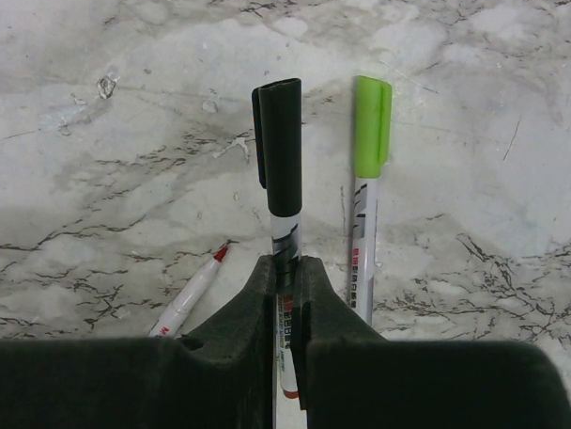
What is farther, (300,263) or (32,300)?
(32,300)

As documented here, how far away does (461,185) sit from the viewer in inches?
7.24

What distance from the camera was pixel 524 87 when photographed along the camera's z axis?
174 mm

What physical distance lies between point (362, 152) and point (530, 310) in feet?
0.410

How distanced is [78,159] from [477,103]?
17.4cm

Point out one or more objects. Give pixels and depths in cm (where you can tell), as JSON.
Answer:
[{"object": "marble table", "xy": [568, 127], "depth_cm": 17.9}, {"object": "black-capped pen", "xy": [278, 146]}, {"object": "green-capped pen", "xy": [372, 127], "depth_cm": 16.5}]

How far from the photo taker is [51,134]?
17.3 centimetres

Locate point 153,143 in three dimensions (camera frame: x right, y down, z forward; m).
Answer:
(-0.055, -0.030, 0.175)

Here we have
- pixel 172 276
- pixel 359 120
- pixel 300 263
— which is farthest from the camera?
pixel 172 276

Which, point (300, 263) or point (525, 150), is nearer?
point (300, 263)

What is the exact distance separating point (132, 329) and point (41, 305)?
4.2 centimetres

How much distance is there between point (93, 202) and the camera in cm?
18.0

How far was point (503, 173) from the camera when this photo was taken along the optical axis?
18.3 cm

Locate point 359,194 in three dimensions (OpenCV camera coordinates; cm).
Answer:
(3.2, -0.9, 17.5)

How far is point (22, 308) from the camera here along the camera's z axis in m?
0.192

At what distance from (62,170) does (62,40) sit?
52 millimetres

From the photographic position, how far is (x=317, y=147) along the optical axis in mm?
177

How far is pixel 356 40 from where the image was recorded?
0.547 ft
